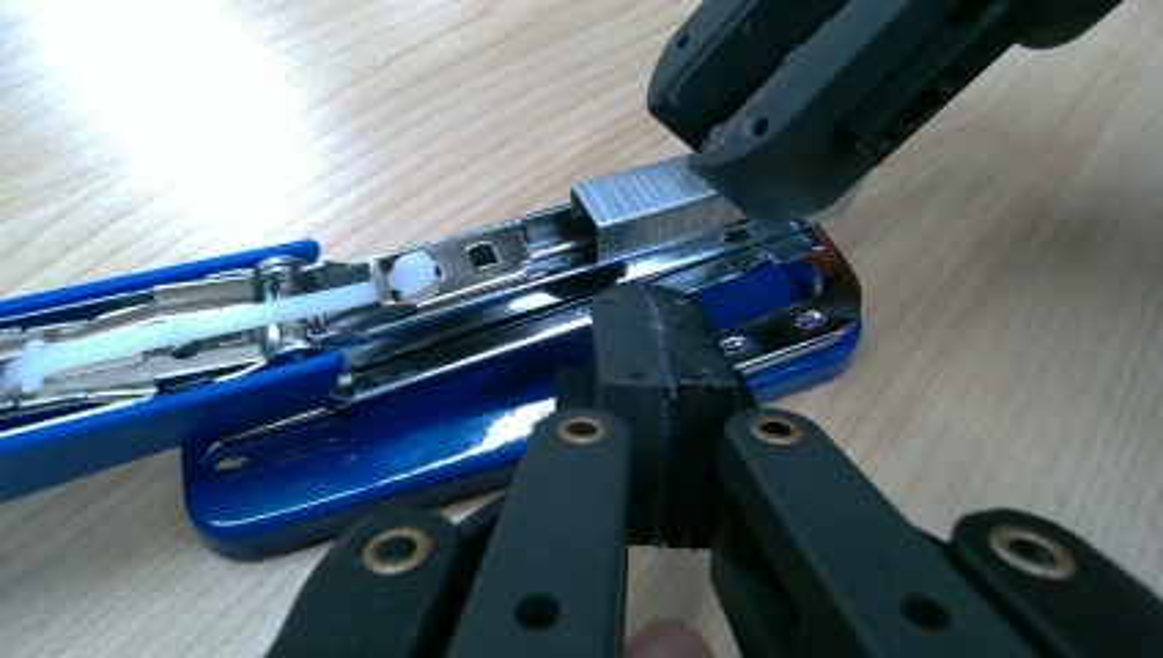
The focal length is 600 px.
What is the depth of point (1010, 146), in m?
0.18
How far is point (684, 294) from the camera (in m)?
0.09
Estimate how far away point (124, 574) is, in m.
0.10
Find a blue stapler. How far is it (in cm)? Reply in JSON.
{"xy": [412, 374], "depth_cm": 9.8}
